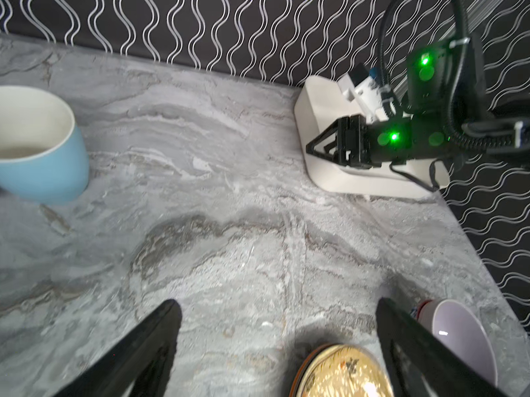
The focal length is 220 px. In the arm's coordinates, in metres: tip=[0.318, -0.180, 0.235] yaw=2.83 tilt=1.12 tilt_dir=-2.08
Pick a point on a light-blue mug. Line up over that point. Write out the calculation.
Light-blue mug: pixel (35, 164)
Where the gripper would land: (205, 340)
Error right in the image ≈ -0.183 m
Error up in the image ≈ 0.120 m
Image right, in the arm's axes = (cos(yaw), sin(yaw)) = (cos(2.83), sin(2.83)) = (-0.952, 0.307)
Image up, in the arm's axes = (-sin(yaw), cos(yaw)) = (-0.307, -0.952)
Move = error right · image right + error up · image up = -0.183 · (-0.952, 0.307) + 0.120 · (-0.307, -0.952) = (0.137, -0.170) m
Goal = tip + move = (0.318, -0.180) + (0.137, -0.170) = (0.455, -0.350) m
Length of the move = √(0.137² + (-0.170)²) = 0.218 m
Lined up before the move (within 0.02 m)? 0.218 ≥ 0.02, so no
